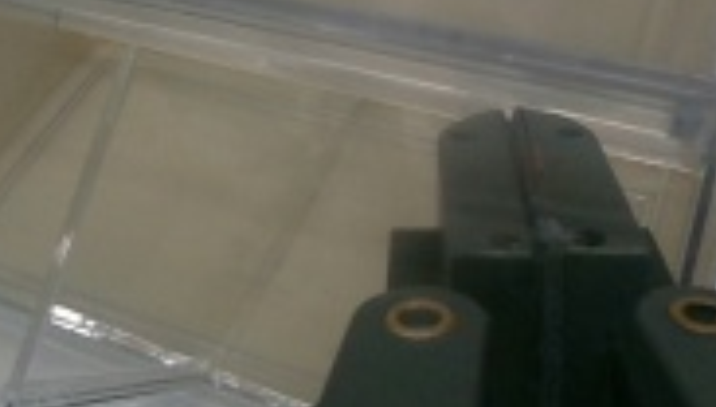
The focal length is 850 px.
Work out how far point (9, 189) is from the camera's viewpoint. Give it in cm. Leave out the unit. Answer: 32.9
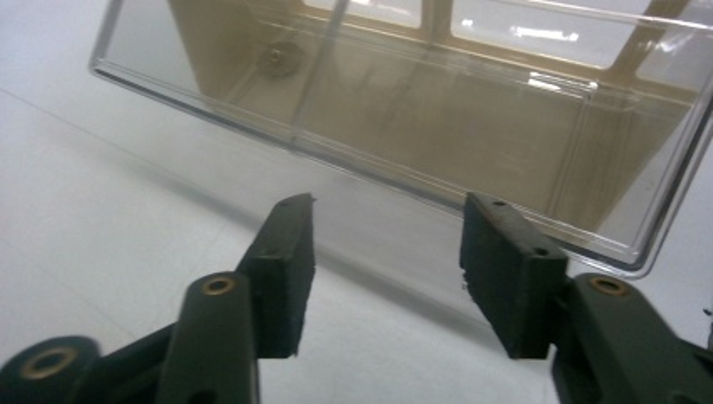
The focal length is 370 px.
Work out how far point (444, 325) is from the camera's viewpoint. Give it in cm. Leave out the unit. Answer: 17.9
